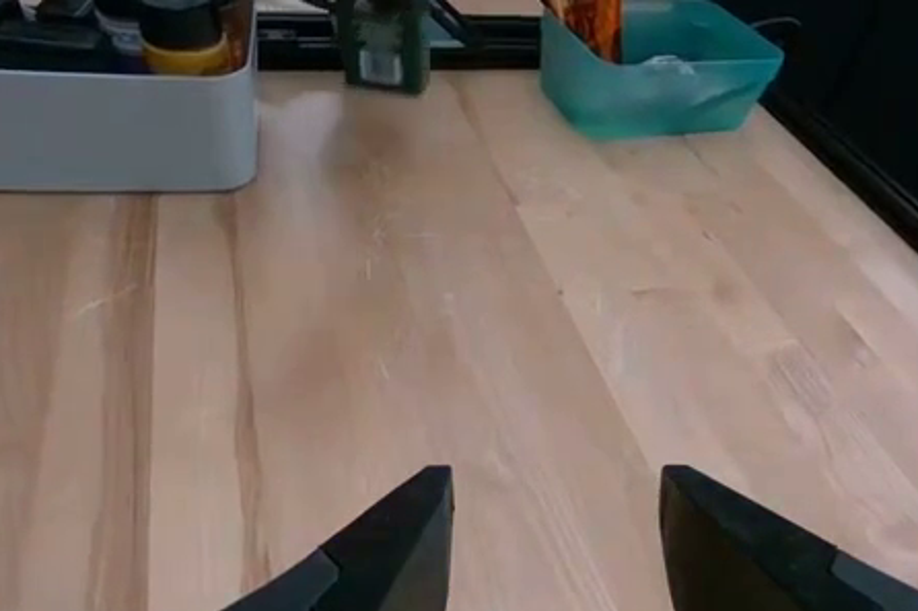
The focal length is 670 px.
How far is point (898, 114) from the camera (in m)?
1.529
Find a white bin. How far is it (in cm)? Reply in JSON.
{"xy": [31, 130], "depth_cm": 38.4}
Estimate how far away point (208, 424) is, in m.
0.321
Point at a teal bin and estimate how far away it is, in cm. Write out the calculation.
Location: (700, 68)
Opposite edges: (541, 75), (781, 58)
Size in the image = sqrt((781 - 541)^2 + (75 - 58)^2) = 241 px
Real size: about 20.0 cm
Depth = focal length * real size / size in the image = 670 * 20.0 / 241 = 55.6 cm
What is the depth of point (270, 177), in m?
0.460
